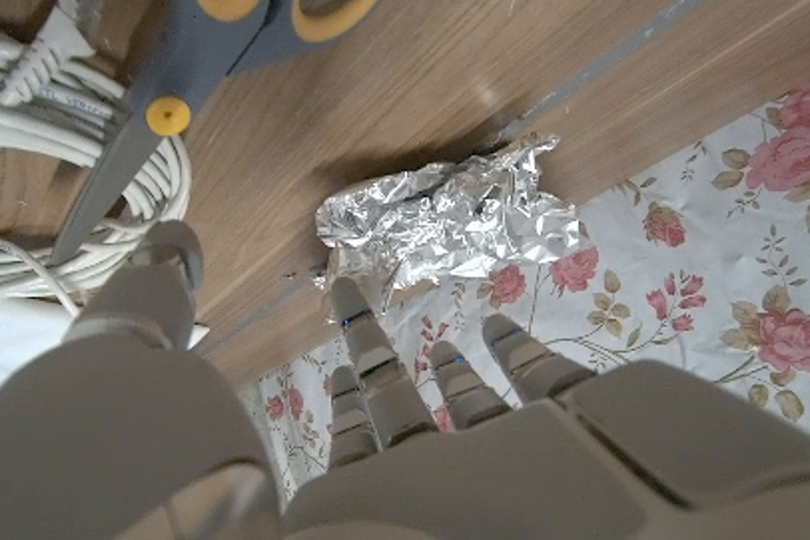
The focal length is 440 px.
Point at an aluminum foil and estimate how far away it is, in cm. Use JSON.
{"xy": [455, 212], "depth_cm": 30.1}
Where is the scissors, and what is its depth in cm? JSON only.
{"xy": [238, 26], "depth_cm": 15.5}
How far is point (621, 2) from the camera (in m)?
0.240
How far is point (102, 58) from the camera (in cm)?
17.7
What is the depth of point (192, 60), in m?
0.158
